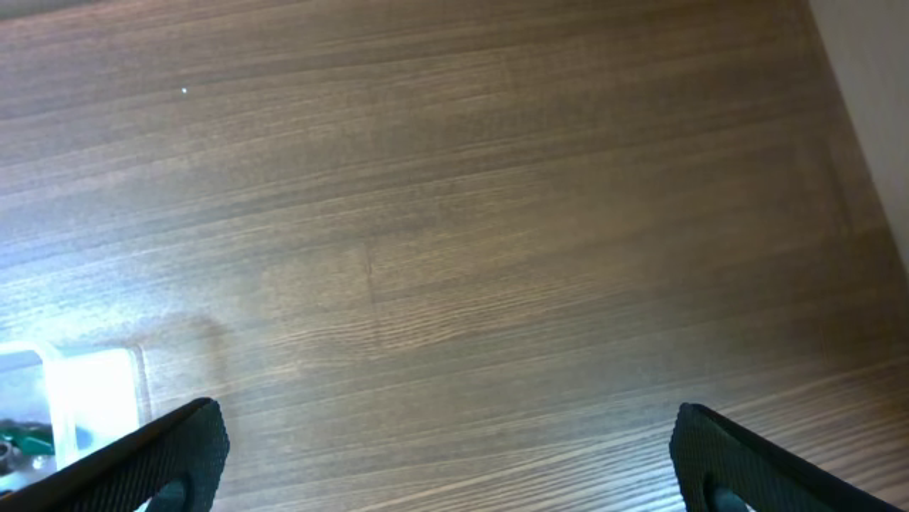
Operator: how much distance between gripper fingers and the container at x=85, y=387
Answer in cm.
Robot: approximately 43.7 cm
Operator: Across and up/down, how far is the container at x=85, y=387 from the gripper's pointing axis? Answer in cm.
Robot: left by 31.4 cm, down by 19.4 cm
